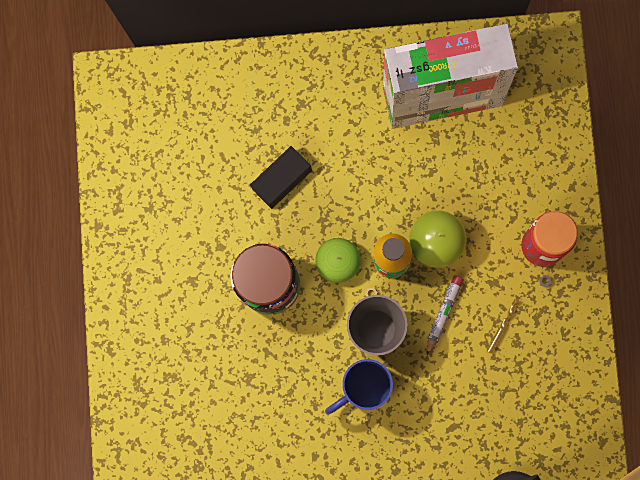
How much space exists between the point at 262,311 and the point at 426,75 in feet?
1.336

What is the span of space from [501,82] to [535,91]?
0.557ft

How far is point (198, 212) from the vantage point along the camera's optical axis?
192.9cm

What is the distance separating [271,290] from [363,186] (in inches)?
10.10

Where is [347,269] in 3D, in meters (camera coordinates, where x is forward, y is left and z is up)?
(1.855, -0.039, -0.042)

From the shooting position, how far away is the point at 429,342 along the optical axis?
73.91 inches

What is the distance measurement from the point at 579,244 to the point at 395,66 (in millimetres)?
408

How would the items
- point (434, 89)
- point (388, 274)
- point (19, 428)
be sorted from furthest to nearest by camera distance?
point (19, 428) → point (388, 274) → point (434, 89)

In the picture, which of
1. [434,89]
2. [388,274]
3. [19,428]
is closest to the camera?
[434,89]

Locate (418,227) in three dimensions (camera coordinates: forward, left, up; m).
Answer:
(1.849, -0.140, 0.018)

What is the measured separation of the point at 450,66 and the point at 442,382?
1.529ft

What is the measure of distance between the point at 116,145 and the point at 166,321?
0.905ft

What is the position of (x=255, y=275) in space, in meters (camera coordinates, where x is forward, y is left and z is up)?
(1.764, 0.088, -0.048)

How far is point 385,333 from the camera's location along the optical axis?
74.43 inches

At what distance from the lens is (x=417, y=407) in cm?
187.9

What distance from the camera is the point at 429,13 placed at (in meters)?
2.554

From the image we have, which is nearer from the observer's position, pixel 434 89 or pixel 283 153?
pixel 434 89

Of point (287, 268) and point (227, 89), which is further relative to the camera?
point (227, 89)

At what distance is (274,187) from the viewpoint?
188.5cm

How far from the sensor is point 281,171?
1887 mm

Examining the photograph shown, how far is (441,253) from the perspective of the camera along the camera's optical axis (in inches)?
72.32

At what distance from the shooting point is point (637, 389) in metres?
2.618
